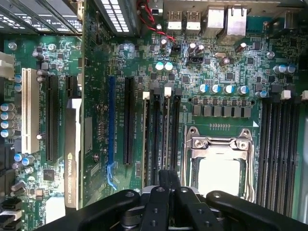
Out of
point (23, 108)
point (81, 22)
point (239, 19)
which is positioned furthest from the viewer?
point (23, 108)

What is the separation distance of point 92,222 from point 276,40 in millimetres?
230

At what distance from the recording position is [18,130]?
200 millimetres

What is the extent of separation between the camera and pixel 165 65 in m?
0.19

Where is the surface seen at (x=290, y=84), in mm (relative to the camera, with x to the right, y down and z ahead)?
(144, -35, 197)

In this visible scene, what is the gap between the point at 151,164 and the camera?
20.0 centimetres

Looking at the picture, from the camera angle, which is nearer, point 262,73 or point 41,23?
point 41,23

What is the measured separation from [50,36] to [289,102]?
0.25 meters

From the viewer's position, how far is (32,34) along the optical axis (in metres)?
0.20

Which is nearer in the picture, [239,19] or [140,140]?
[239,19]

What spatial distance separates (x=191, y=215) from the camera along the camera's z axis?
8.1 centimetres

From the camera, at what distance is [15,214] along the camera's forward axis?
0.658ft

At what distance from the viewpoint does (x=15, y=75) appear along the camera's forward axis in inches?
7.69

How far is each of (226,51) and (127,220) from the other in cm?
18.1

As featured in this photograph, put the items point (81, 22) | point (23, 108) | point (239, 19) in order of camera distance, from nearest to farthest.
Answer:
1. point (81, 22)
2. point (239, 19)
3. point (23, 108)

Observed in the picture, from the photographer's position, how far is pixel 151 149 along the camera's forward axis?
0.651 ft

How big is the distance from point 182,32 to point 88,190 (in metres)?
0.17

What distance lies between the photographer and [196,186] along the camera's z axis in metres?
0.20

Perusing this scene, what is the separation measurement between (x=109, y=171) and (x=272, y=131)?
175mm

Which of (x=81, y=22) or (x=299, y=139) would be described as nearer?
(x=81, y=22)

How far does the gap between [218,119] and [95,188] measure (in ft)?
0.45

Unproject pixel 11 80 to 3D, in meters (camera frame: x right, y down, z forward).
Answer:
(-0.149, -0.039, 0.196)

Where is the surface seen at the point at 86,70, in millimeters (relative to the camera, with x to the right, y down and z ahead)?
(-47, -33, 131)
